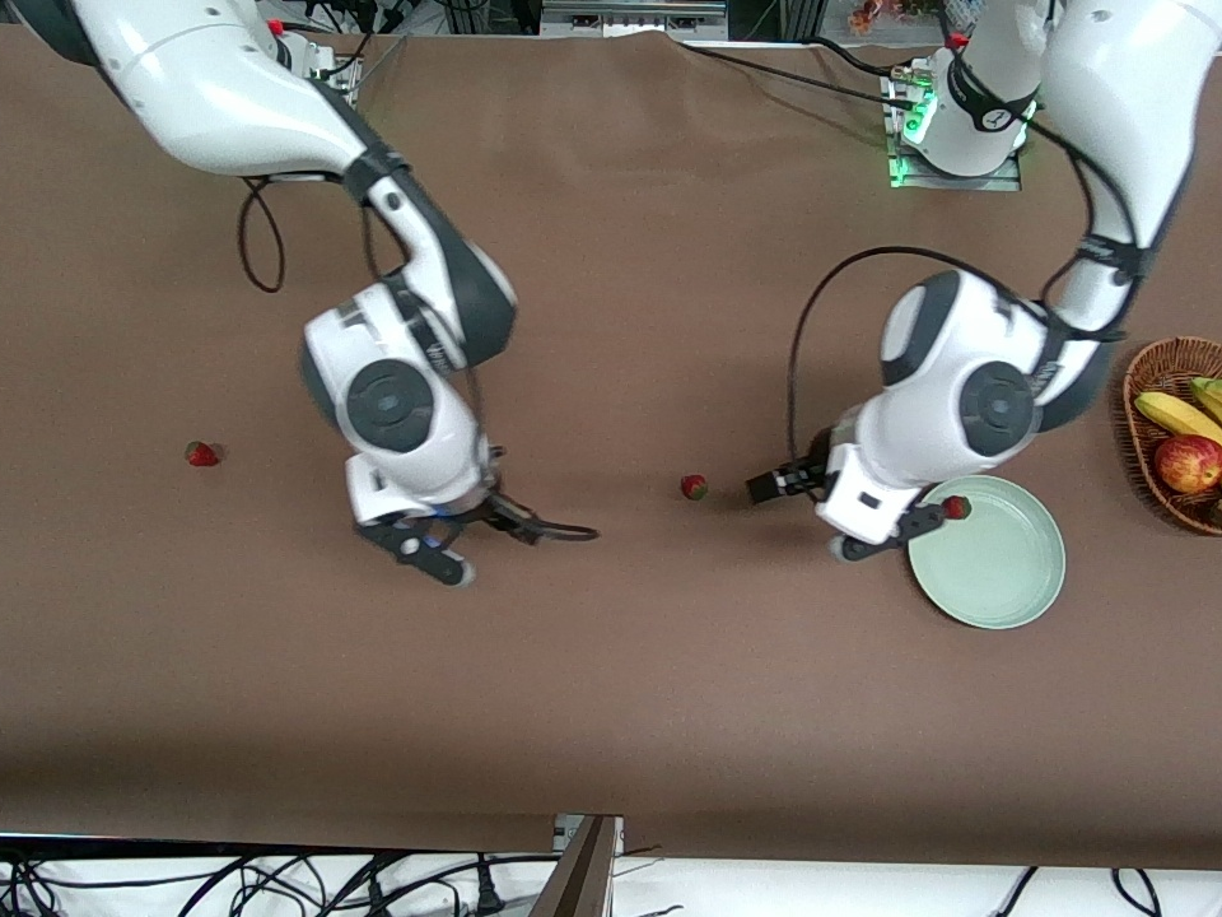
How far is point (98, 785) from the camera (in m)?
0.978
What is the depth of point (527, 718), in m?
1.002
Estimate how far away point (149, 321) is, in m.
1.170
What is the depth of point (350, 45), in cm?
132.1
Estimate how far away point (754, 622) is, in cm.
104.0
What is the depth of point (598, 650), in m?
1.028
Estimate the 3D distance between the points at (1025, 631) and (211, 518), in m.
1.044
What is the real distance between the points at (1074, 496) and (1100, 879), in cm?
45.9
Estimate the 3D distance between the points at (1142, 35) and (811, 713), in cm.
74.9
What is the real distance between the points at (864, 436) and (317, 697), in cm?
71.7
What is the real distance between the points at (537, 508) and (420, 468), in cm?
47.3
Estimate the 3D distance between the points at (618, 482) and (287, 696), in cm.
48.6
